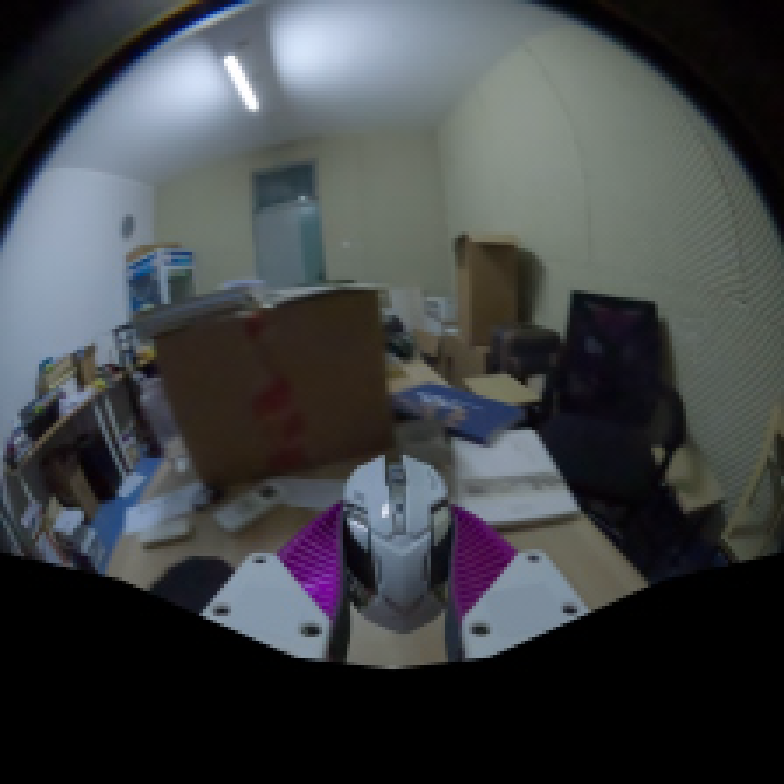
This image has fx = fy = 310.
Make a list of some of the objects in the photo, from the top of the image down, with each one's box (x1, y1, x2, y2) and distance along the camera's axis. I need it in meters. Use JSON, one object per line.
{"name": "large cardboard box", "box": [455, 234, 522, 346], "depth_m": 1.920}
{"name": "large cardboard box", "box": [158, 290, 392, 486], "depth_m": 0.493}
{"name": "black office chair", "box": [539, 290, 686, 539], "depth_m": 1.013}
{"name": "large cardboard box", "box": [434, 332, 490, 388], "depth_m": 2.419}
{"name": "cluttered wooden desk", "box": [108, 360, 644, 665], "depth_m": 0.285}
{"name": "clear plastic bottle", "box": [140, 378, 178, 448], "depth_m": 0.505}
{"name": "blue book", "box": [392, 385, 525, 444], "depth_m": 0.654}
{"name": "white book", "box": [452, 430, 581, 528], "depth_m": 0.449}
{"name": "white paper sheet", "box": [270, 476, 343, 511], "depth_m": 0.491}
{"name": "white paper sheet", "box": [126, 483, 200, 536], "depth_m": 0.465}
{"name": "black round object", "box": [150, 556, 234, 612], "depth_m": 0.287}

